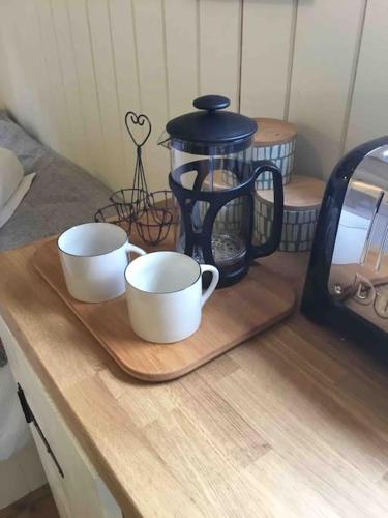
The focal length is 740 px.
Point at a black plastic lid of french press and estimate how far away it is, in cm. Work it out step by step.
Pixel: (211, 128)
Endpoints: (166, 130), (257, 127)
Span in the image = √((257 − 166)² + (130 − 127)²) = 91 px
Real span ≈ 9.9 cm
Distance from the camera = focal length × real span / span in the image = 740 × 9.9 / 91 = 80.5 cm
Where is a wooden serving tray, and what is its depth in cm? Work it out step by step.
Pixel: (186, 353)
Endpoints: (81, 320), (288, 314)
Span in the image = √((288 − 81)² + (320 − 314)²) = 207 px
Real span ≈ 23.3 cm
Distance from the camera = focal length × real span / span in the image = 740 × 23.3 / 207 = 83.3 cm
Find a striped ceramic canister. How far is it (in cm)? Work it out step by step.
Pixel: (294, 213)
Endpoints: (260, 242), (319, 180)
Span in the image = √((319 − 260)² + (242 − 180)²) = 86 px
Real span ≈ 10.8 cm
Distance from the camera = focal length × real span / span in the image = 740 × 10.8 / 86 = 92.9 cm
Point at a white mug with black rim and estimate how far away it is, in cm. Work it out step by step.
Pixel: (167, 295)
Endpoints: (150, 341), (181, 254)
Span in the image = √((181 − 150)² + (341 − 254)²) = 92 px
Real span ≈ 10.0 cm
Distance from the camera = focal length × real span / span in the image = 740 × 10.0 / 92 = 80.4 cm
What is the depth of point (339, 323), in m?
0.812
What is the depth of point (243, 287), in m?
0.889
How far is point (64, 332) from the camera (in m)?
0.844
